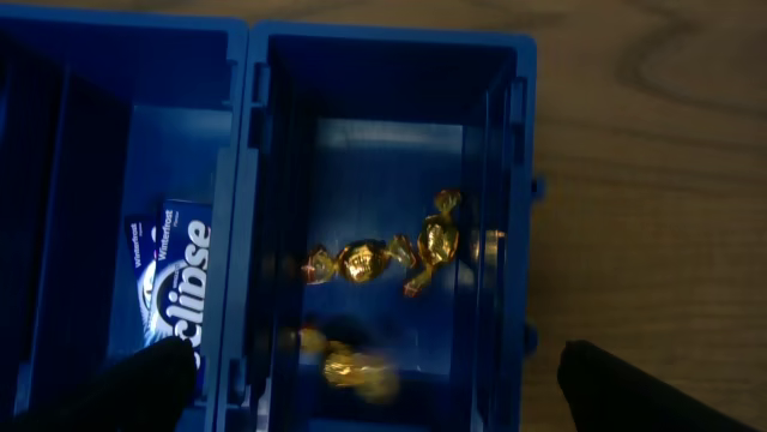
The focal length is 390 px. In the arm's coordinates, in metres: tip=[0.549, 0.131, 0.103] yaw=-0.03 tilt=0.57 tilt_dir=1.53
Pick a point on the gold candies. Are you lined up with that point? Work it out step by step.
Gold candies: at (373, 259)
Spot straight below the gripper: (381, 292)
Error right in the image ≈ -0.005 m
Error up in the image ≈ 0.018 m
Image right, in the arm's axes = (cos(yaw), sin(yaw)) = (cos(-0.03), sin(-0.03)) = (1.000, -0.030)
Image up, in the arm's axes = (-sin(yaw), cos(yaw)) = (0.030, 1.000)
Move = error right × image right + error up × image up = -0.005 × (1.000, -0.030) + 0.018 × (0.030, 1.000) = (-0.004, 0.018) m
Goal = tip + move = (0.549, 0.131) + (-0.004, 0.018) = (0.545, 0.149) m
Distance to move = √((-0.004)² + 0.018²) = 0.018 m
Lined up (within 0.02 m)? 0.018 < 0.02, so yes
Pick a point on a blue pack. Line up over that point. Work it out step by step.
Blue pack: at (174, 282)
Spot straight below the gripper: (381, 292)
Error right in the image ≈ -0.085 m
Error up in the image ≈ 0.007 m
Image right, in the arm's axes = (cos(yaw), sin(yaw)) = (cos(-0.03), sin(-0.03)) = (1.000, -0.030)
Image up, in the arm's axes = (-sin(yaw), cos(yaw)) = (0.030, 1.000)
Move = error right × image right + error up × image up = -0.085 × (1.000, -0.030) + 0.007 × (0.030, 1.000) = (-0.085, 0.010) m
Goal = tip + move = (0.549, 0.131) + (-0.085, 0.010) = (0.464, 0.141) m
Distance to move = √((-0.085)² + 0.010²) = 0.086 m
Lined up before the move (within 0.02 m)? 0.086 ≥ 0.02, so no
